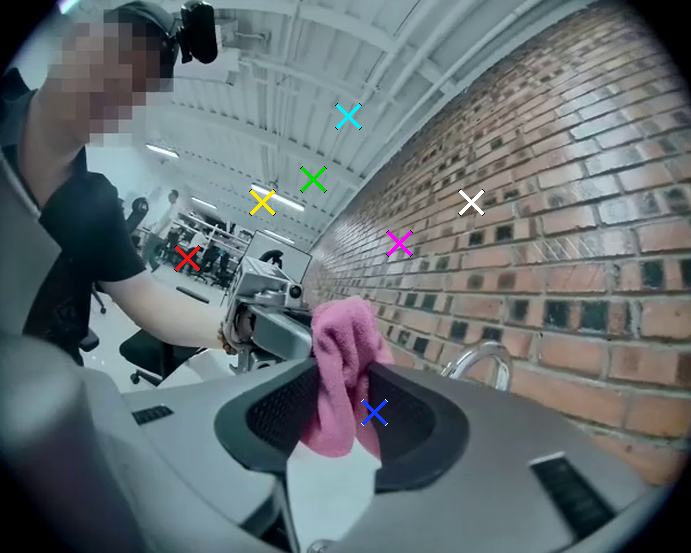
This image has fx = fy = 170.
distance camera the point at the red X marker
The z-distance from the camera to the point at the red X marker is 124.8 inches.

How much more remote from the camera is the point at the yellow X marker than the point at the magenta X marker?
The difference in camera distance, the point at the yellow X marker minus the point at the magenta X marker, is 112.4 inches.

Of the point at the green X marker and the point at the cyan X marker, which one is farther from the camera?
Of the point at the cyan X marker and the point at the green X marker, the one farther from the camera is the point at the green X marker.

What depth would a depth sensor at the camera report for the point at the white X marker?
The point at the white X marker lies at roughly 17.1 inches from the camera.

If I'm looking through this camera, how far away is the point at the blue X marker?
Looking through the camera, the point at the blue X marker is about 2.9 inches away.

